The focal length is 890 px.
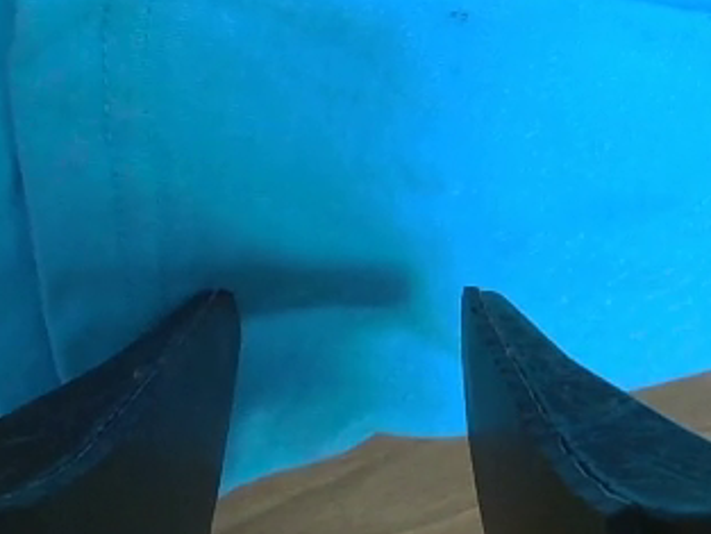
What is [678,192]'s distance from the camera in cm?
18.9

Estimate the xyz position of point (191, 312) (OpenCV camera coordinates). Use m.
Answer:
(-0.024, 0.006, 0.131)

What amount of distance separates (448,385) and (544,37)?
0.071m

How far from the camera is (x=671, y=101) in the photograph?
0.587ft

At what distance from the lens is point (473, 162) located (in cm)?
16.2

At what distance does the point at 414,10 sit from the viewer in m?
0.145

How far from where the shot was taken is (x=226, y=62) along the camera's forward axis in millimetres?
133

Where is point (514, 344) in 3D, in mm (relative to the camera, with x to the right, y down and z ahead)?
(20, 10, 113)

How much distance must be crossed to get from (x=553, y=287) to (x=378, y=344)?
0.041 metres

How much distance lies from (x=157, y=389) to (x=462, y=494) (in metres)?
0.116

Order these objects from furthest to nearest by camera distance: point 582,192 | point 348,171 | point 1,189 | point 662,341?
point 662,341
point 582,192
point 348,171
point 1,189

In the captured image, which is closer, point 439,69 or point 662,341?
point 439,69

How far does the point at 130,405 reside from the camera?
97 mm

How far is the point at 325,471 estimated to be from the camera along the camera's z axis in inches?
7.17

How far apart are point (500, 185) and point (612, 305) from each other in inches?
1.79

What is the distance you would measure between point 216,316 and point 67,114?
0.122 feet

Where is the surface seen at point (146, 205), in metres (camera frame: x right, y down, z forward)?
(-0.032, -0.009, 0.136)

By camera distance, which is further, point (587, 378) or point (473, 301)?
point (473, 301)

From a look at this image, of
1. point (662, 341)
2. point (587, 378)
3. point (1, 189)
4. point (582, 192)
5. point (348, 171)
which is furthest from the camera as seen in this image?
point (662, 341)

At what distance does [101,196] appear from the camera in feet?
0.433

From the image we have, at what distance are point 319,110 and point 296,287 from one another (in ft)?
0.103

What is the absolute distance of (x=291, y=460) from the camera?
0.555 ft

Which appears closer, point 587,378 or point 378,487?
point 587,378
